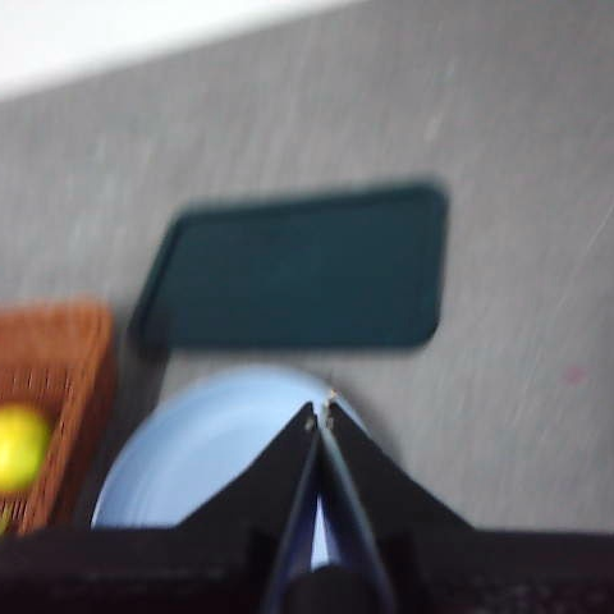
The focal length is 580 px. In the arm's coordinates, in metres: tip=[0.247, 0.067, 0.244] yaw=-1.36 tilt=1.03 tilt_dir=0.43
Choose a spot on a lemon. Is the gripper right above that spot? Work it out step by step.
Lemon: pixel (8, 447)
Spot straight below the gripper: (466, 611)
Offset right in the picture ~ -0.305 m
Offset up in the picture ~ 0.111 m
Picture right, in the arm's axes = (cos(yaw), sin(yaw)) = (cos(-1.36), sin(-1.36)) = (0.209, -0.978)
Picture up, in the arm's axes = (-sin(yaw), cos(yaw)) = (0.978, 0.209)
Move = offset right * picture right + offset up * picture up = -0.305 * (0.209, -0.978) + 0.111 * (0.978, 0.209) = (0.045, 0.321) m
New position = tip + move = (0.247, 0.067) + (0.045, 0.321) = (0.292, 0.388) m
Distance to move = sqrt(0.045**2 + 0.321**2) = 0.324 m
Lined up (within 0.02 m)? 0.324 >= 0.02, so no
